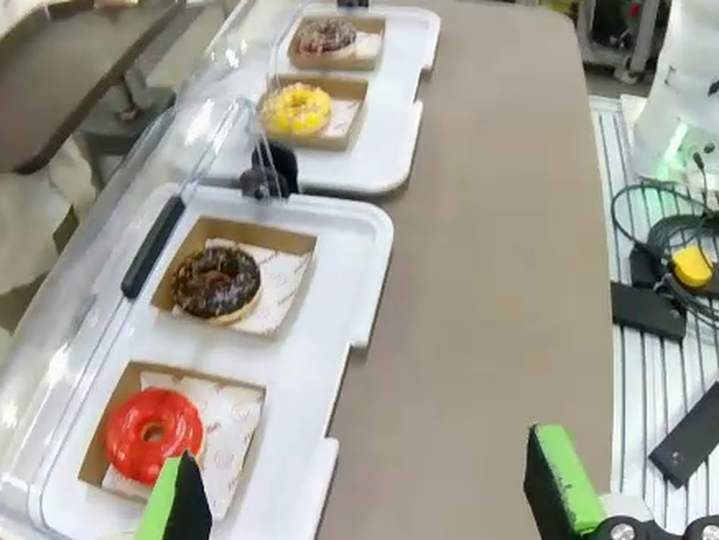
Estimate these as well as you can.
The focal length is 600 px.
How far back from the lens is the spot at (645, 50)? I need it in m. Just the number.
2.313

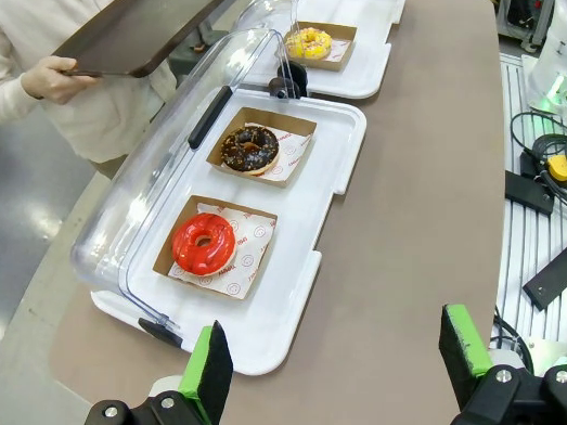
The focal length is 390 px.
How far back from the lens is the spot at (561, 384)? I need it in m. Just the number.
0.079

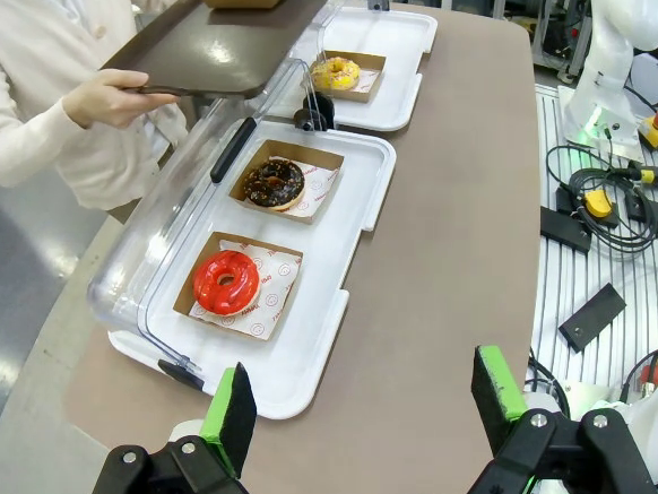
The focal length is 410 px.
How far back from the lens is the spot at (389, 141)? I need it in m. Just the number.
0.687

